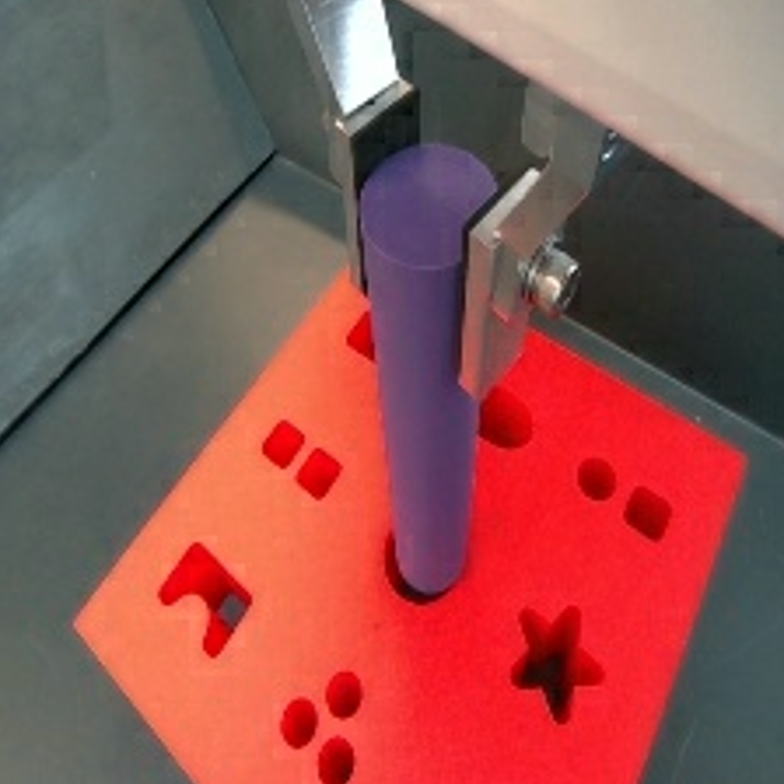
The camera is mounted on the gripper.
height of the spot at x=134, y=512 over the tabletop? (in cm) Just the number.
0.0
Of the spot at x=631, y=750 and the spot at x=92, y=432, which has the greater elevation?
spot at x=631, y=750
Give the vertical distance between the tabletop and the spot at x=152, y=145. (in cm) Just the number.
4.0
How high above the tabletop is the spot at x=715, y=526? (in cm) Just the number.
4.9
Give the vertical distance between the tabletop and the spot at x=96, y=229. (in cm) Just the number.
3.1
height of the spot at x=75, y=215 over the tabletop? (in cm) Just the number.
4.1
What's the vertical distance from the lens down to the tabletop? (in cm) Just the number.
27.9
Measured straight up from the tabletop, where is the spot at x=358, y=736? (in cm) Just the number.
4.9
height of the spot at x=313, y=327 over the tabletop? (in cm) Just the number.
4.6
